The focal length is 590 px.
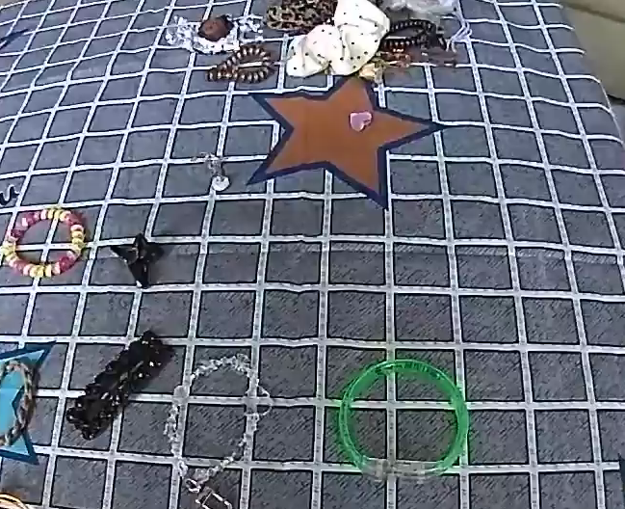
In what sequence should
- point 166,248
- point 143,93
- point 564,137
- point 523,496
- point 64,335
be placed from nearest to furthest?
point 523,496
point 64,335
point 166,248
point 564,137
point 143,93

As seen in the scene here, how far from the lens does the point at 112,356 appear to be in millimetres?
371

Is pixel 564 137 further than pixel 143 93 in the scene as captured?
No

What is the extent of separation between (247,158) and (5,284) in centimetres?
21.0

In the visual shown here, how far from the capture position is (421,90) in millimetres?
488

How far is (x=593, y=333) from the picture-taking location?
360mm

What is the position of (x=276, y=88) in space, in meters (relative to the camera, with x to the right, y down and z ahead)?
(-0.030, -0.144, 0.498)

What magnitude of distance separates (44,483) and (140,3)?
1.680 ft

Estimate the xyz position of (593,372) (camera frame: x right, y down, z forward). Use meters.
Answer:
(0.181, 0.070, 0.344)

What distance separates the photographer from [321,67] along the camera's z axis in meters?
0.480

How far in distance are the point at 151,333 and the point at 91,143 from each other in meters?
0.201

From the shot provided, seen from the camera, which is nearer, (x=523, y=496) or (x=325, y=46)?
(x=523, y=496)

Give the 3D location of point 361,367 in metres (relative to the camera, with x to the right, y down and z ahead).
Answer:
(0.030, 0.069, 0.356)

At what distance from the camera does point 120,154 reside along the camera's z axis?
470 millimetres

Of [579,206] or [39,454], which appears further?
[579,206]

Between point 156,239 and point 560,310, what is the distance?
28.4 centimetres

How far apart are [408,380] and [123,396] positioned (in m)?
0.177

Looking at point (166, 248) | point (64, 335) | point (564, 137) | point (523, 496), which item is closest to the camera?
point (523, 496)

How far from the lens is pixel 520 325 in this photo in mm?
365

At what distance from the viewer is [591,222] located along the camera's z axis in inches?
16.08

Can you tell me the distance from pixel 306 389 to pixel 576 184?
26.2 cm

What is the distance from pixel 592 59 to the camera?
972 millimetres

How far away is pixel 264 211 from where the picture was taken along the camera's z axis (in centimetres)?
42.4
